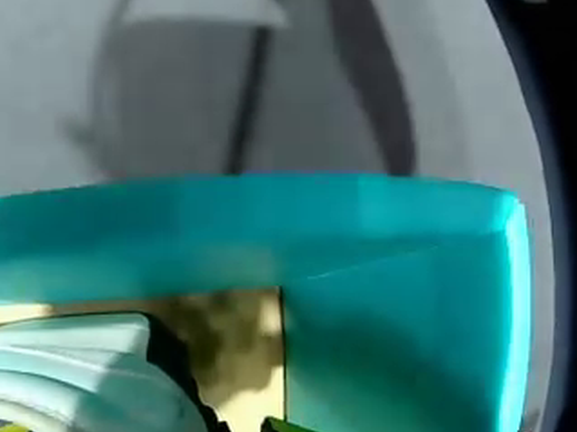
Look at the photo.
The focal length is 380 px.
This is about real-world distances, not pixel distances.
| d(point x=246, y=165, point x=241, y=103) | 0.04 m |
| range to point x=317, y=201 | 0.05 m |
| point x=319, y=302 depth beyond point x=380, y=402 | 0.04 m |
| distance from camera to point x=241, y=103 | 0.20 m |
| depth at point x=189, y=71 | 0.20 m |
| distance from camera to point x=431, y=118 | 0.25 m |
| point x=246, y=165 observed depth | 0.20 m |
